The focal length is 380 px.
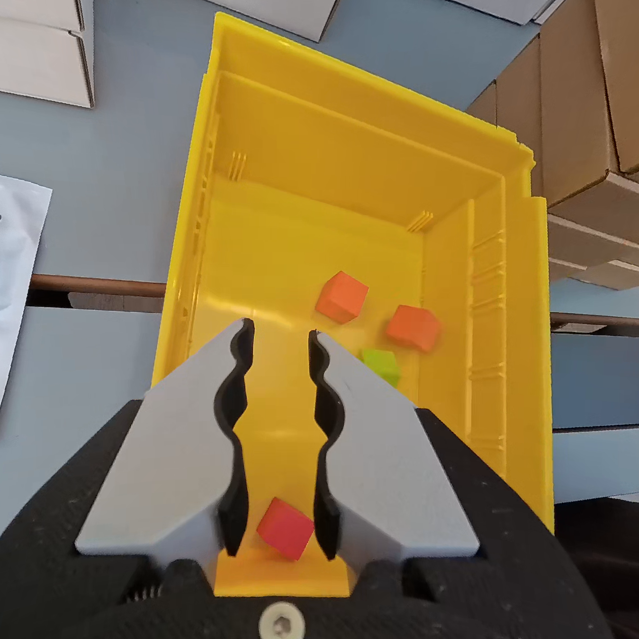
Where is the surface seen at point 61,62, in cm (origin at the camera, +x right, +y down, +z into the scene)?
(-15.4, -14.9, 23.6)

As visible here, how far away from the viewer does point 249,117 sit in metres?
0.251

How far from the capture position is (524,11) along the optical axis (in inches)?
18.34

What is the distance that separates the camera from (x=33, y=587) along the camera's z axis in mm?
49

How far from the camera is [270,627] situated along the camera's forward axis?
4.5 cm

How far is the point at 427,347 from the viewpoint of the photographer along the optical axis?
0.299m

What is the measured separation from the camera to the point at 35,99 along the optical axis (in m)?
0.257

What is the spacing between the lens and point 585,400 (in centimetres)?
39.0

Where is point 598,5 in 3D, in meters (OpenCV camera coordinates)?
(0.171, -0.190, 0.283)

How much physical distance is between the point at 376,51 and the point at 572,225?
23.6 cm

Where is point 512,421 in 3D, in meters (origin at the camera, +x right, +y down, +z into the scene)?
(0.117, 0.066, 0.240)

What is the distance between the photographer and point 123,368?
233 millimetres

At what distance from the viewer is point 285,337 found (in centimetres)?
28.1

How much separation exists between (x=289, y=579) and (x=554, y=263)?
328 mm
